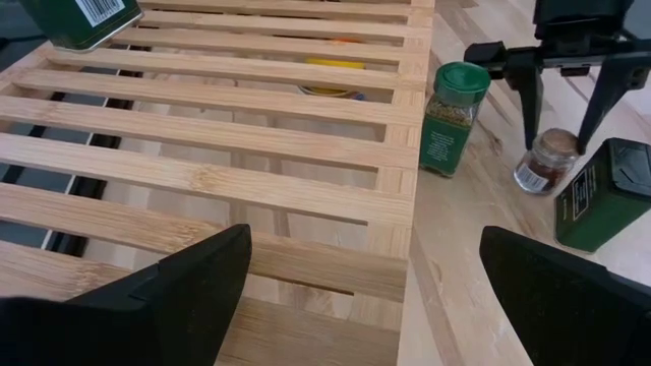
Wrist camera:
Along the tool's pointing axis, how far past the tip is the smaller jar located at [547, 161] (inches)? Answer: 7.2
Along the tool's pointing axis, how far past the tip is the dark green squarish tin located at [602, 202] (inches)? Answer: 5.1
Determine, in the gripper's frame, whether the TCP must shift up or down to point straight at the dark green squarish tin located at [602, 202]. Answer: down
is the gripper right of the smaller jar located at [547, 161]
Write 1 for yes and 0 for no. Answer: 0
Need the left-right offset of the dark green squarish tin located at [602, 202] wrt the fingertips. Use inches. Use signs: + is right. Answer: +7.7
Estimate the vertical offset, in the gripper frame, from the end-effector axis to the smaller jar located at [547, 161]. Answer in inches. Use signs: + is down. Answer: +0.9
